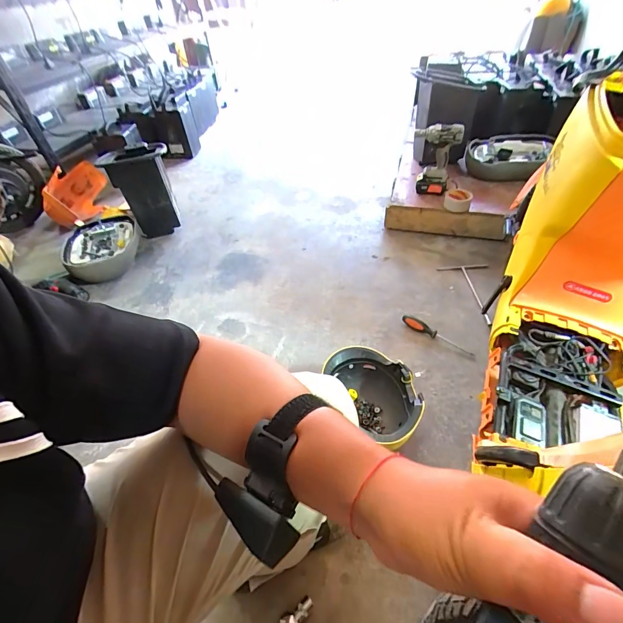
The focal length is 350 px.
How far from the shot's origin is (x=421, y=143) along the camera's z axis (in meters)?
1.36

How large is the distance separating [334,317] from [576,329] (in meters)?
0.62

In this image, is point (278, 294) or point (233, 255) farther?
point (233, 255)

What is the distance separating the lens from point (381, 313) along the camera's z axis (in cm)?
112.9

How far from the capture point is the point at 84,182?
5.492 feet

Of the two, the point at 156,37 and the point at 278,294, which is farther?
the point at 156,37

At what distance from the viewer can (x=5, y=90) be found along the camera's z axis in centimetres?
151.4

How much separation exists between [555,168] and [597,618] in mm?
846

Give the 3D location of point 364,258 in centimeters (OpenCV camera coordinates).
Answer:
(20.2, -20.2, 132.8)

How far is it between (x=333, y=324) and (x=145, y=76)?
2.24 m

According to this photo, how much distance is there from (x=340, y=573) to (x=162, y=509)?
522mm

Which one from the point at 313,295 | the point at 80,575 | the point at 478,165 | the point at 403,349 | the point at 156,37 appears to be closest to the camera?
the point at 80,575

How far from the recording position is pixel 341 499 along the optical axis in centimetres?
22.2

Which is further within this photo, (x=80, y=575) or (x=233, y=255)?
(x=233, y=255)

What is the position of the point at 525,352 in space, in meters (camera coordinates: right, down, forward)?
(0.463, 0.088, 0.752)

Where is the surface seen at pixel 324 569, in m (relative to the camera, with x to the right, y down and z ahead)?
(0.025, 0.512, 0.690)

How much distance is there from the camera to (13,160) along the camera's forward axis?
143.2 cm

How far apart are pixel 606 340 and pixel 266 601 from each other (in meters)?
0.84

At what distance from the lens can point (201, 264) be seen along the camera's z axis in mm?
1321

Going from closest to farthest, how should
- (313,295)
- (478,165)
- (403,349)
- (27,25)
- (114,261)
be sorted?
(403,349)
(313,295)
(114,261)
(478,165)
(27,25)

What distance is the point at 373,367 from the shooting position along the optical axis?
0.89 m

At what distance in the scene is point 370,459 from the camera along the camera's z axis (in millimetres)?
224

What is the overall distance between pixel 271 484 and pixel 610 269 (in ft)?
2.47
